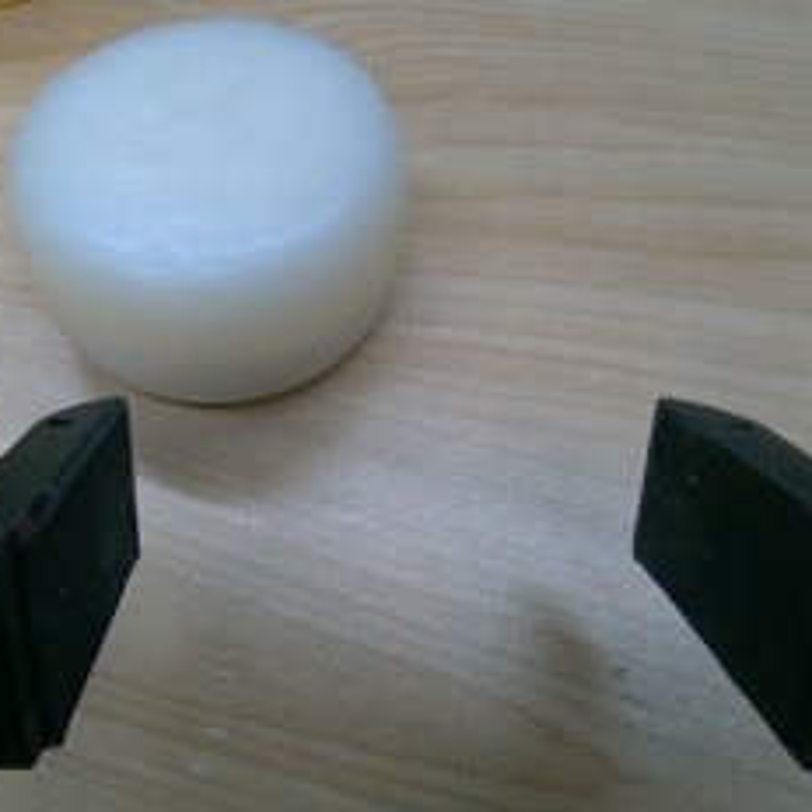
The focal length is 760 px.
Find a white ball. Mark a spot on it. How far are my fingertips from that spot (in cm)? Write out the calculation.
Where the fingertips would meet: pixel (384, 464), depth ≈ 11.2 cm
White ball: pixel (208, 183), depth ≈ 11.2 cm
Ahead = object depth − fingertip depth = 11.2 − 11.2 = 0.0 cm
Right of the fingertips ≈ -2.6 cm
Down from the fingertips ≈ -4.1 cm
Distance = √(ahead² + right² + down²) = √(0.0² + (-2.6)² + (-4.1)²) = 4.9 cm
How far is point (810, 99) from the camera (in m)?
0.18
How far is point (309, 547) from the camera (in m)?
0.12
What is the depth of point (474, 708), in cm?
11.0
